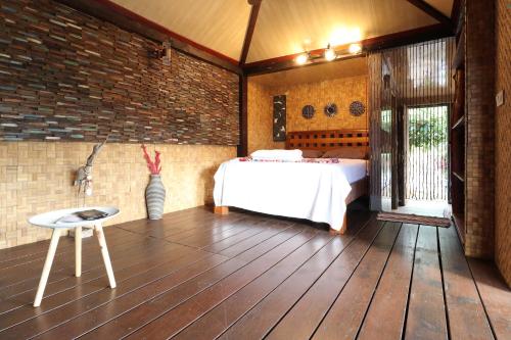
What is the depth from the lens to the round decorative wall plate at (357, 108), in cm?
532.8
